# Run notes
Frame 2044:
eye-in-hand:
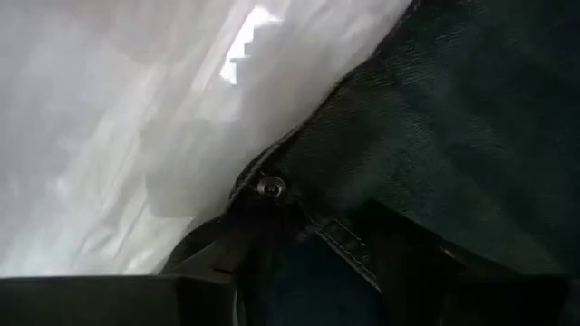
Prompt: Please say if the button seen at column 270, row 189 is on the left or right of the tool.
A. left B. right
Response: A. left

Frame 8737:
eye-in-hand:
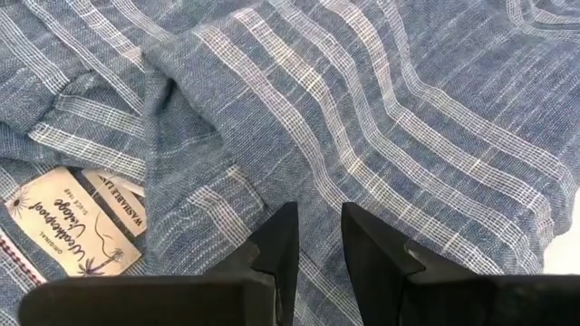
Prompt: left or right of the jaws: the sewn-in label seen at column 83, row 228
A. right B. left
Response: B. left

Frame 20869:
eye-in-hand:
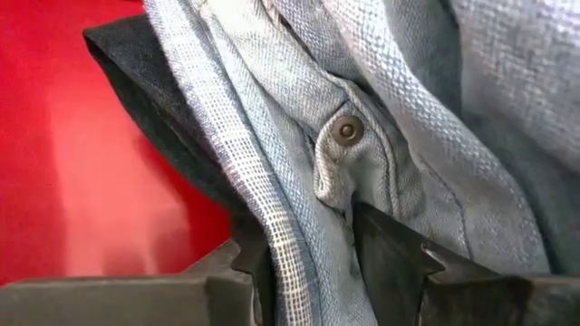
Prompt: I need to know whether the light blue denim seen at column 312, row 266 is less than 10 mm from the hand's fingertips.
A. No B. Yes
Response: A. No

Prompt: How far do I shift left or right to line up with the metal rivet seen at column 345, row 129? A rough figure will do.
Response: right 7 mm

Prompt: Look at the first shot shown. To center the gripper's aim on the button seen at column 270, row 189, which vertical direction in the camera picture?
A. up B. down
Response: A. up

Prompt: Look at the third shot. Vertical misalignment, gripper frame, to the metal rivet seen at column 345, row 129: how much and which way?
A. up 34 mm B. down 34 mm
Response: A. up 34 mm

